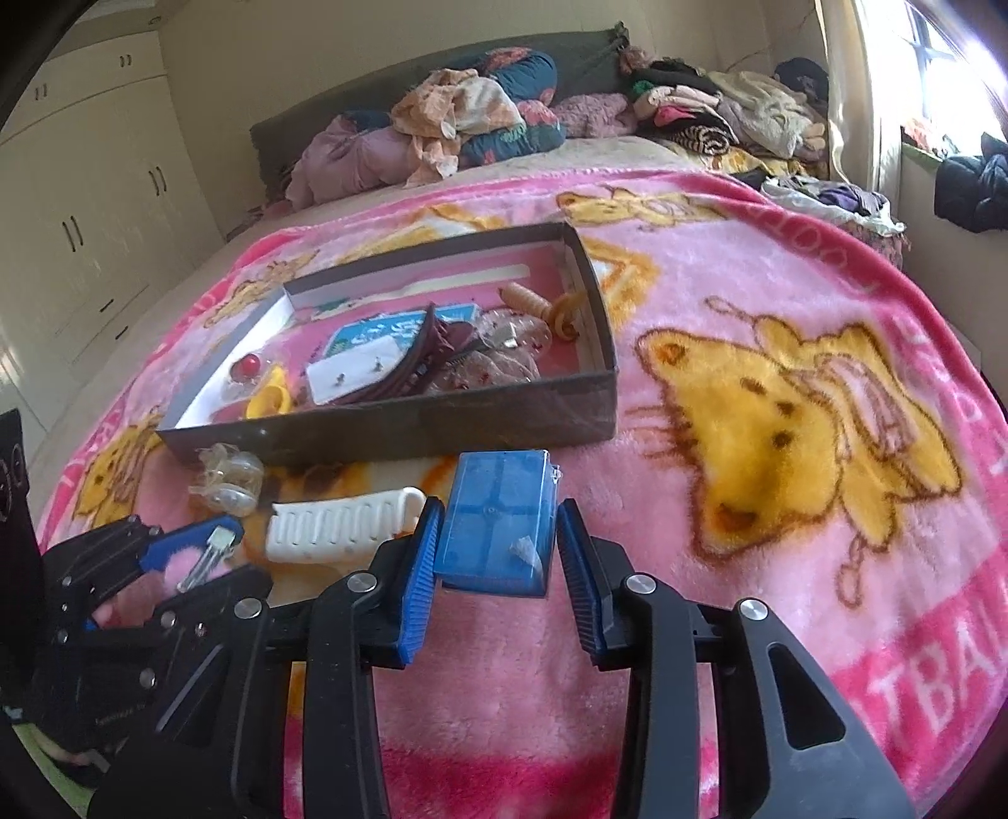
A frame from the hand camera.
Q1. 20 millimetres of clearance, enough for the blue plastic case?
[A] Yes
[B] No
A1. [B]

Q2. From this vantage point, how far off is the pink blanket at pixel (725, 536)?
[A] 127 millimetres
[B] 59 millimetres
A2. [A]

